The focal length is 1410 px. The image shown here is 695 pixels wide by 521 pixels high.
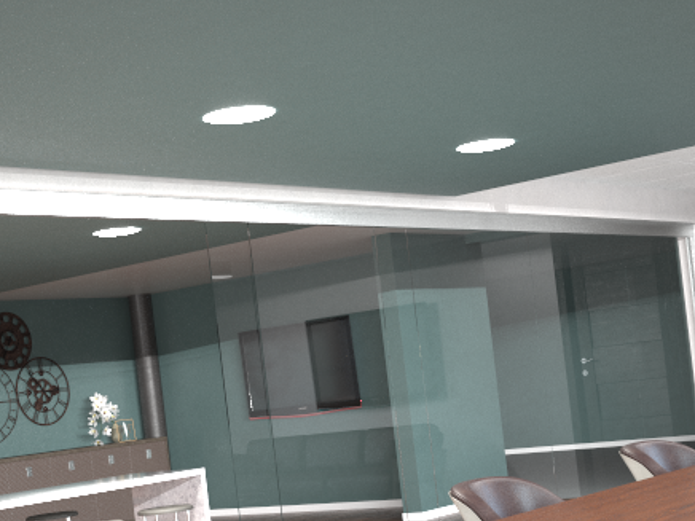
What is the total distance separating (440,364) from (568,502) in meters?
3.90

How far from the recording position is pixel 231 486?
1331cm

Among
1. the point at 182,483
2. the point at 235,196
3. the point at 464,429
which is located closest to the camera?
the point at 235,196

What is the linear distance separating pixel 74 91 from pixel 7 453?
8.81 meters

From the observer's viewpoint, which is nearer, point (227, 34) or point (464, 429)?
point (227, 34)

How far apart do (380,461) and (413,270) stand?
3.55ft

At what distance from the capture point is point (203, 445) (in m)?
13.5

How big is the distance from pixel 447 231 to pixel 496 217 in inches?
20.6

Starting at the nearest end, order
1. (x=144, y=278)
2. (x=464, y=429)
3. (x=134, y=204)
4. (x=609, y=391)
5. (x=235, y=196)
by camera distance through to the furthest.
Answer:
(x=134, y=204), (x=235, y=196), (x=464, y=429), (x=609, y=391), (x=144, y=278)

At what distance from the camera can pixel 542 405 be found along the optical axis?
8.38 meters

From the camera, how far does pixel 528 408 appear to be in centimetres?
825

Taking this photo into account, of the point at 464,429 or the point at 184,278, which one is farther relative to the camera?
the point at 184,278

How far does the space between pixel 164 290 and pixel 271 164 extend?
7952 mm

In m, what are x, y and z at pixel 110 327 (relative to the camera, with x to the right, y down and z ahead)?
(-2.30, 0.65, 13.68)

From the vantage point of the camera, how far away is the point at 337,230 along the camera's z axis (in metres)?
7.02

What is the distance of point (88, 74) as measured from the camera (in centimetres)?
402

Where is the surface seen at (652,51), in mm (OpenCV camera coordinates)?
(979, -664, 4645)

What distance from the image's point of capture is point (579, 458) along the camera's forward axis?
8651mm

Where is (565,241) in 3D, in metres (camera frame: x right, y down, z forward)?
(1.35, -0.11, 8.89)

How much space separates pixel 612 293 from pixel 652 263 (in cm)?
68

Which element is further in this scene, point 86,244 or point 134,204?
point 86,244

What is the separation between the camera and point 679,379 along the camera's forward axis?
996 cm

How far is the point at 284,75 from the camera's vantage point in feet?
14.2
